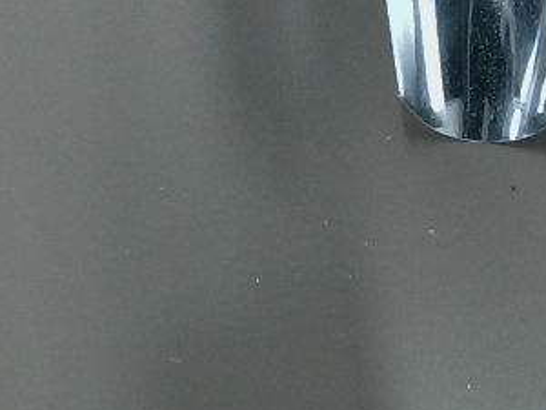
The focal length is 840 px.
Query: camera to pixel column 101, row 376 distance pls
A) 12 centimeters B) 21 centimeters C) 37 centimeters
Result: C) 37 centimeters
Query: What depth would a depth sensor at the camera report for pixel column 481, row 261?
A) 18 centimeters B) 64 centimeters C) 34 centimeters
Result: C) 34 centimeters
Query: Camera-to-pixel column 521, row 186 range?
A) 34 centimeters B) 24 centimeters
Result: A) 34 centimeters
Query: Measure how far pixel column 22, row 113 and pixel column 481, row 261 are from each other.
A) 44 centimeters B) 21 centimeters
Result: B) 21 centimeters
Query: Tell me the distance from the camera to pixel column 22, row 113.
A) 38 centimeters B) 79 centimeters C) 18 centimeters D) 9 centimeters
Result: A) 38 centimeters
